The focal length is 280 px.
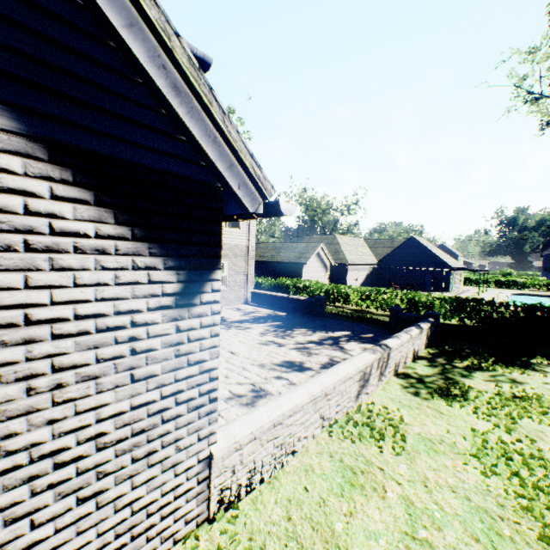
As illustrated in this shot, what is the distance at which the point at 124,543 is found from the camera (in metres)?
2.31

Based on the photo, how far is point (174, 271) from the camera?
97.7 inches

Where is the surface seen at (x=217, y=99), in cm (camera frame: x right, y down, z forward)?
(-44, -135, 212)

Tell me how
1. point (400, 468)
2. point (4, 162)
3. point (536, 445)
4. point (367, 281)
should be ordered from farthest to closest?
point (367, 281) → point (536, 445) → point (400, 468) → point (4, 162)

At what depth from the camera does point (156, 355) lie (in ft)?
7.91

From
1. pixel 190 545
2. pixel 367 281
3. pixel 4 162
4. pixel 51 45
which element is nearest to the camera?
pixel 4 162

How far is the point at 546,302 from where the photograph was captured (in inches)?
1534

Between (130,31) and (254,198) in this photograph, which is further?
(254,198)

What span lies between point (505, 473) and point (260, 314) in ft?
34.5

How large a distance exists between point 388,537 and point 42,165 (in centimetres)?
448

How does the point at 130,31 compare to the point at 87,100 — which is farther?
the point at 87,100

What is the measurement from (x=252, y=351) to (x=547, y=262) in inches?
3686

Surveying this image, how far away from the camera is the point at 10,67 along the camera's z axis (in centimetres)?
163

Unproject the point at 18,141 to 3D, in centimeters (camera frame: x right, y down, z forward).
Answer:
(-156, -81, 167)

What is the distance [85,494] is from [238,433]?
1495 mm

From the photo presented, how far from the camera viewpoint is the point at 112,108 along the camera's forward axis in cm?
203

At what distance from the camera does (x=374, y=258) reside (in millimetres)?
44781

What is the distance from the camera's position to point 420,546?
277 cm

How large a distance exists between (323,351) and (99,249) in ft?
24.7

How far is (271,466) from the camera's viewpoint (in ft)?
11.9

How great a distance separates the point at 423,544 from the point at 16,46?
5.23 metres

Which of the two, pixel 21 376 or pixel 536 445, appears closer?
pixel 21 376

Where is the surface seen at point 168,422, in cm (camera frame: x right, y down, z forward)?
(-99, 136, 253)
